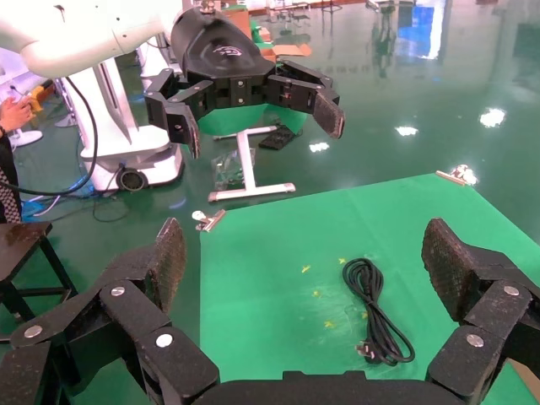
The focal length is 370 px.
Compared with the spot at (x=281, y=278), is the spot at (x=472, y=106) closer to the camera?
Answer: no
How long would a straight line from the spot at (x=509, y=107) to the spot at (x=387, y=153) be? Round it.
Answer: around 4 feet
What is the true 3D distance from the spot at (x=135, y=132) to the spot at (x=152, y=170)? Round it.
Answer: around 1 foot
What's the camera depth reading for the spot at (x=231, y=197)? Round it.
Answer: around 8 feet
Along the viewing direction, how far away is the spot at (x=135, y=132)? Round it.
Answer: around 8 feet
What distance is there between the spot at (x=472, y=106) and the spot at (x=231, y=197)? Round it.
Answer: around 7 feet
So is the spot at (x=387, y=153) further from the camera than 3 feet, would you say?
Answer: yes
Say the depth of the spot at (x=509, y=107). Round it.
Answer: around 9 feet
